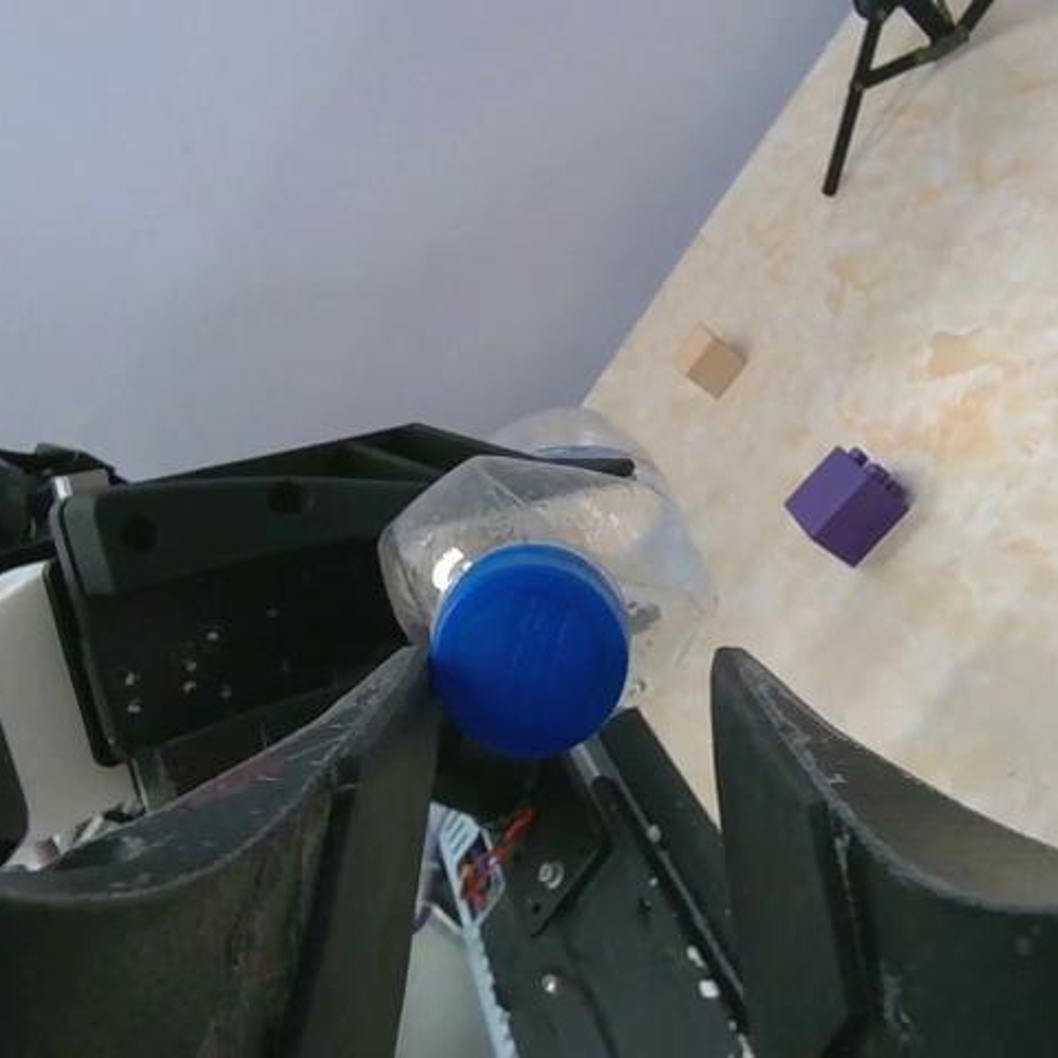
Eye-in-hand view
width of the purple cube near <845, 503>	4 centimetres
the mounted dark blue cap near <534, 649> depth estimate	14 centimetres
distance between the purple cube near <845, 503> and the mounted dark blue cap near <534, 649>	31 centimetres
the purple cube near <845, 503> depth value	42 centimetres
